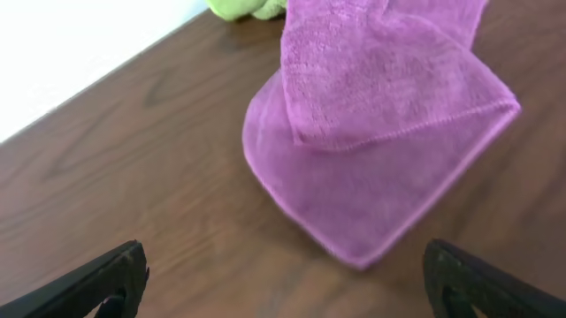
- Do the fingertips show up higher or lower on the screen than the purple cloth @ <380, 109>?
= lower
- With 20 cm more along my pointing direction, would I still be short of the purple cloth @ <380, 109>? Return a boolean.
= false
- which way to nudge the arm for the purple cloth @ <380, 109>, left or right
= right
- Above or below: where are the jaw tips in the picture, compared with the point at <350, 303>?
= above
